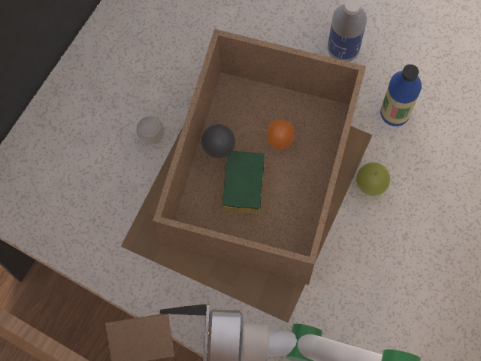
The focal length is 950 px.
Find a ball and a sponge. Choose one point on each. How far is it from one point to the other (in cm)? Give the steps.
Ball: pixel (218, 141), depth: about 182.9 cm
Sponge: pixel (243, 182), depth: about 186.1 cm
Gap across the image: about 9.4 cm
Depth gap = 186.1 - 182.9 = 3.2 cm
Straight-line distance = sqrt(gap across the image^2 + depth gap^2) = sqrt(9.4^2 + 3.2^2) = 9.9 cm
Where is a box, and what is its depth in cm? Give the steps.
Location: (140, 338)
Edges: (108, 344), (170, 334)
Size in pixels = sqrt((170 - 108)^2 + (344 - 334)^2) = 63 px
True size: about 11.1 cm
Distance from the camera = focal length * true size / size in pixels = 950 * 11.1 / 63 = 167.4 cm
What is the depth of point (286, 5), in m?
2.036
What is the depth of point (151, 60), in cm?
199.7
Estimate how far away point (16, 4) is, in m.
1.719
